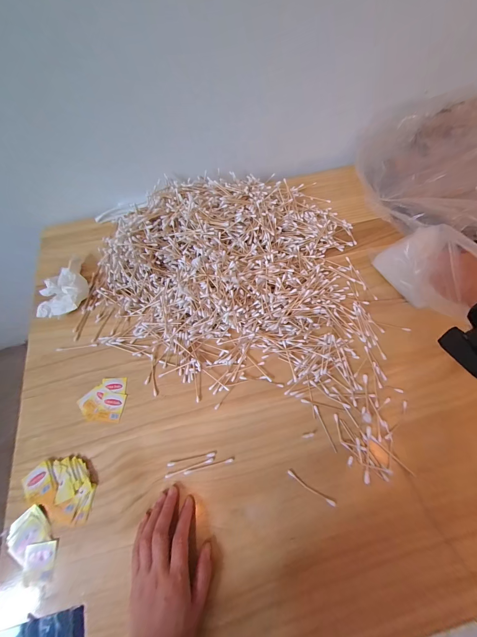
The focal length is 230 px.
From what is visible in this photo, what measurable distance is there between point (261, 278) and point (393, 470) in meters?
0.347

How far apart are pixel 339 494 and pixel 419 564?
4.56 inches

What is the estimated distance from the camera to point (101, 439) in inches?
13.93

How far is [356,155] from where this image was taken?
0.565 metres

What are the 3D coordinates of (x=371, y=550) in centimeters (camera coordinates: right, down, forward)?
(17.1, 29.9, 29.4)

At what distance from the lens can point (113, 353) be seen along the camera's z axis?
1.361ft

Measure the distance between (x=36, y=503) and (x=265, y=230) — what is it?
1.838 feet

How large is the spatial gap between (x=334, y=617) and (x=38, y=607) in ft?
1.208

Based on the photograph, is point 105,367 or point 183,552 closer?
point 183,552

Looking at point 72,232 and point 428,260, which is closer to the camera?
point 428,260

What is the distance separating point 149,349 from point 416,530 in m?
0.467

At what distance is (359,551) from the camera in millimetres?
294

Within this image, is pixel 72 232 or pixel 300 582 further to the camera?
pixel 72 232

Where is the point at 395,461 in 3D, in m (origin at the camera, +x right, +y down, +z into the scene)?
(0.227, 0.207, 0.330)

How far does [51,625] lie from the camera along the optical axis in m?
0.275

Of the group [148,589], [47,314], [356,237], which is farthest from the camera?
[356,237]

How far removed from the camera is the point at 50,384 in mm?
387

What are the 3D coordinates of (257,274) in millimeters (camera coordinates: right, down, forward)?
(34, -78, 402)

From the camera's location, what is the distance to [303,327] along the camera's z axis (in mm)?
405

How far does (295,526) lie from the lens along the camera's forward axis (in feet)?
1.009

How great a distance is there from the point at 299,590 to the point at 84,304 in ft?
1.793

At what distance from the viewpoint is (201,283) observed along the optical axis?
39.2 centimetres

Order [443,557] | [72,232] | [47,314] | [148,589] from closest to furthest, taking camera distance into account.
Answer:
[148,589]
[443,557]
[47,314]
[72,232]
